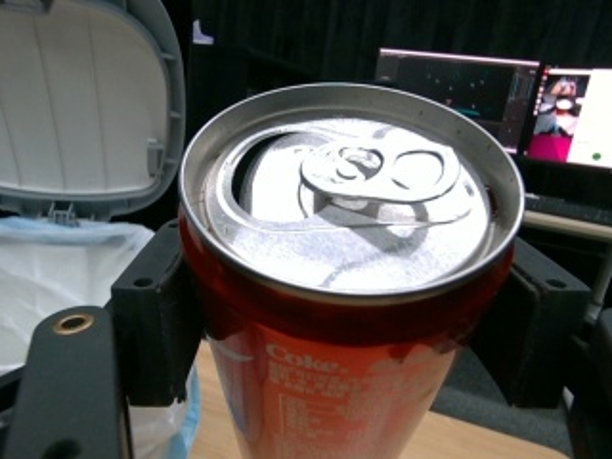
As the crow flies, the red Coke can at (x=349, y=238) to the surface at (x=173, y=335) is 4 centimeters.
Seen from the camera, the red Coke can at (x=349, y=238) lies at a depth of 7 centimeters.
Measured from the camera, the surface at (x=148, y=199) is 35 centimeters away.
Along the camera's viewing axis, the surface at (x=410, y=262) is 7 centimeters out.
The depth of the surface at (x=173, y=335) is 7 centimeters.
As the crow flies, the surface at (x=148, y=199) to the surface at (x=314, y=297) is 32 centimeters.
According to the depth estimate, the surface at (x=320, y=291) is 6 centimeters from the camera.
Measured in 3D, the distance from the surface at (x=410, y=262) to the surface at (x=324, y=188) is 2 centimeters.
